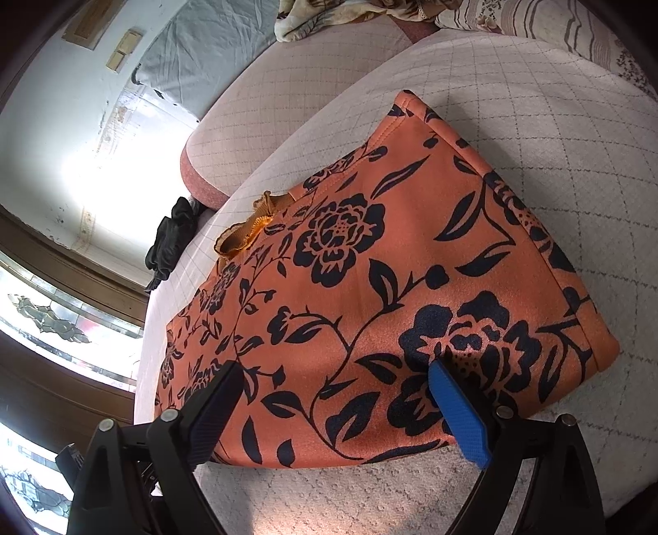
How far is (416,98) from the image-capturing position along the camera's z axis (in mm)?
159

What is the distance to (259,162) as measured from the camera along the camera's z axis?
1.849 ft

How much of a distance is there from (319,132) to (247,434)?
410 mm

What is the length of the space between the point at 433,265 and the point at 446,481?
0.106 m

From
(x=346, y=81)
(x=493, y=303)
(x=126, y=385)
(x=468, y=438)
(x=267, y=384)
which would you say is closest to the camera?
(x=468, y=438)

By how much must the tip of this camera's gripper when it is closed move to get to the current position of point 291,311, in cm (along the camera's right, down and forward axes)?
(-2.9, -2.1, 4.0)

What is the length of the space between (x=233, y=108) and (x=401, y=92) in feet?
1.657

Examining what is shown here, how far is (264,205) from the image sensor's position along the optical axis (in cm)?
30.5

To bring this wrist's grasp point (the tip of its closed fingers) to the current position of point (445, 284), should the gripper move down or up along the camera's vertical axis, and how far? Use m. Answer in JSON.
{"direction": "up", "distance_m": 0.039}

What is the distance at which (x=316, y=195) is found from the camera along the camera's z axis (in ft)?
0.757

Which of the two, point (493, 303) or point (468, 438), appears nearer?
point (468, 438)

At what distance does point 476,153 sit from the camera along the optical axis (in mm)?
117

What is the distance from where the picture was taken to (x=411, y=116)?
0.548 feet

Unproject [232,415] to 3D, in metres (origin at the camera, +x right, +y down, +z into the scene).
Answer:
(-0.075, 0.093, 0.160)

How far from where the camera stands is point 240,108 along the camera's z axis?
1.522ft

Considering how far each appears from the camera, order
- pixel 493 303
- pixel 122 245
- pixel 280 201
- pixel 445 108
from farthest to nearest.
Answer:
pixel 122 245, pixel 280 201, pixel 445 108, pixel 493 303

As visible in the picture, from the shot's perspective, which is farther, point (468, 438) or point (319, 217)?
point (319, 217)

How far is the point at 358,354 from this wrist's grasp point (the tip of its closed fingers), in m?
0.015

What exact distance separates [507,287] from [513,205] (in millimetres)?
42

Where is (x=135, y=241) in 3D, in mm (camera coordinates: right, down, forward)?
(-1034, -250, 1005)

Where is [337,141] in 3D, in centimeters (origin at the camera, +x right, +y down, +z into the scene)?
(0.5, -19.9, 29.9)

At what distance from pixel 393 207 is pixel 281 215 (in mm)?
148

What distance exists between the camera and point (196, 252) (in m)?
0.570

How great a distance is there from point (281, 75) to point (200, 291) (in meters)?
0.502

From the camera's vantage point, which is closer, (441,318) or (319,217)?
(441,318)

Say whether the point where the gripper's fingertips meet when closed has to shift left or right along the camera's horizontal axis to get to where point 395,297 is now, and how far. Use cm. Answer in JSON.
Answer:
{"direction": "right", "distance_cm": 2.9}

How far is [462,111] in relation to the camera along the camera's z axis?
16.9 cm
